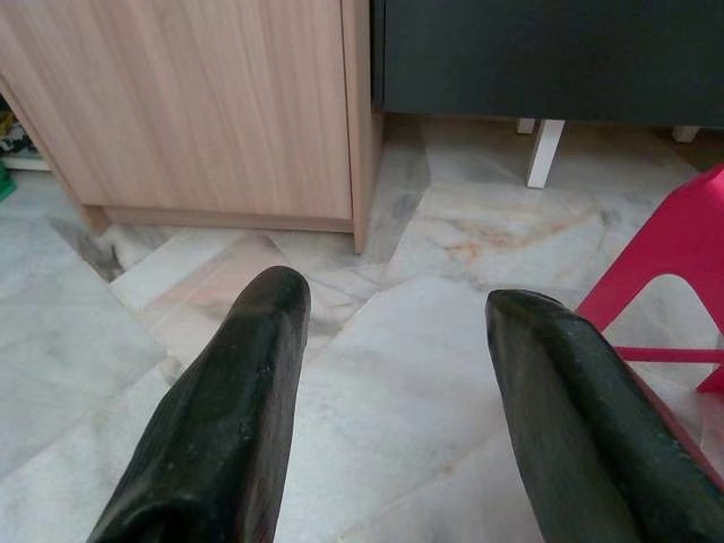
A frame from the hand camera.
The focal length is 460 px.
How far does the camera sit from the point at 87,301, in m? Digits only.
0.840
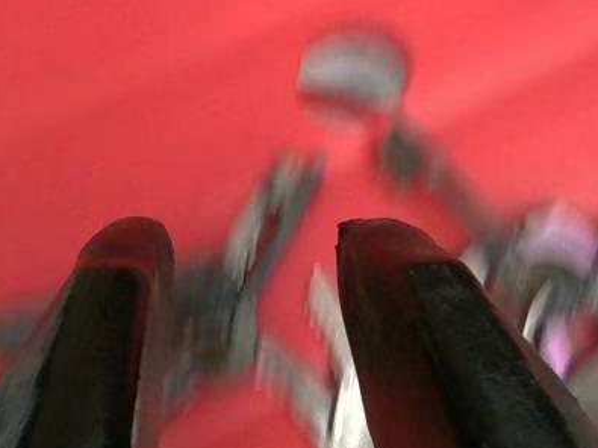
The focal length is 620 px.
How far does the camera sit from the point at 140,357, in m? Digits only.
0.064
